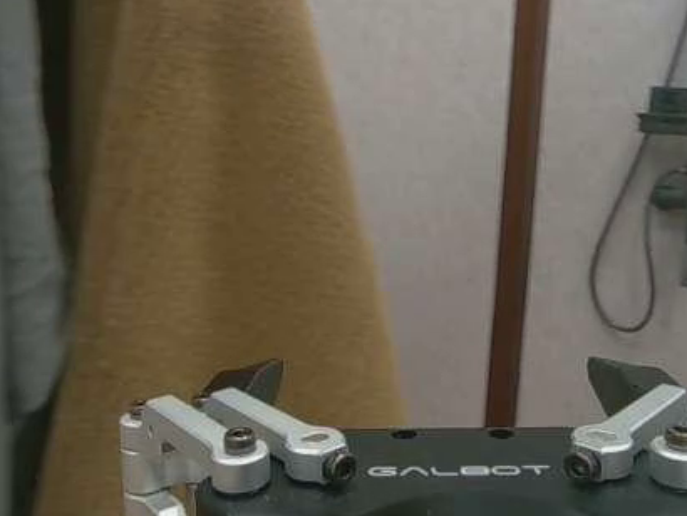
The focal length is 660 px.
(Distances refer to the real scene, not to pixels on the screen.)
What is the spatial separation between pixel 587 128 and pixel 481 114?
27.1 cm

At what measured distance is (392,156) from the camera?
5.938ft

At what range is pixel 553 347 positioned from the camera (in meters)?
1.654

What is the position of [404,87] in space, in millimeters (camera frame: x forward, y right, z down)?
(1766, 167, -463)

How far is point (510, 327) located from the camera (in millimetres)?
914

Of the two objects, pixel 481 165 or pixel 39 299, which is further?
pixel 481 165

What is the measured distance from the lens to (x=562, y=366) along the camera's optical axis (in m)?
1.650

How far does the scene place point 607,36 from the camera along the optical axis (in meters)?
1.487

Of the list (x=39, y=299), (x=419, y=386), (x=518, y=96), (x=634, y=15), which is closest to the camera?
(x=39, y=299)

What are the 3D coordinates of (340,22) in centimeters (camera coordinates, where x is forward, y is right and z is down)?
(183.8, -0.7, -66.6)

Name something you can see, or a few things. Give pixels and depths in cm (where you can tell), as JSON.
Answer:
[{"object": "tan coat", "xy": [218, 144]}, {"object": "rack post", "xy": [521, 111], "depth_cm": 85.5}]

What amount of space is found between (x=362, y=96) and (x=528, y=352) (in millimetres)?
829

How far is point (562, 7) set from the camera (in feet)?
4.845

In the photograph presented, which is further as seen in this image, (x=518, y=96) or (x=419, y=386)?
(x=419, y=386)

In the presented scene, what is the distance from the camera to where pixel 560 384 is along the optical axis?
1.659 meters

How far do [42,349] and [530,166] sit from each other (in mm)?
692

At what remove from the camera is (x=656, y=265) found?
1504 mm

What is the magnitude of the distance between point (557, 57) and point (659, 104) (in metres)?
0.289
